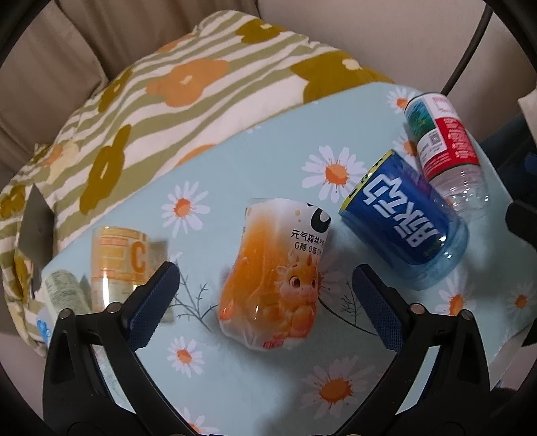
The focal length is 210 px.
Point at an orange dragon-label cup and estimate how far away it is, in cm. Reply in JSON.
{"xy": [275, 274], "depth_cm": 10.3}
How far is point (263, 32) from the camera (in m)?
0.61
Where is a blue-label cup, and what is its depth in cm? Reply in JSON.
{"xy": [402, 221], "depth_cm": 10.3}
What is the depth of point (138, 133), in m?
0.47
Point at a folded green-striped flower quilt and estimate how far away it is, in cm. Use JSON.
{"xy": [188, 93], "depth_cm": 54.7}
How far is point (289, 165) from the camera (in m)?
0.19
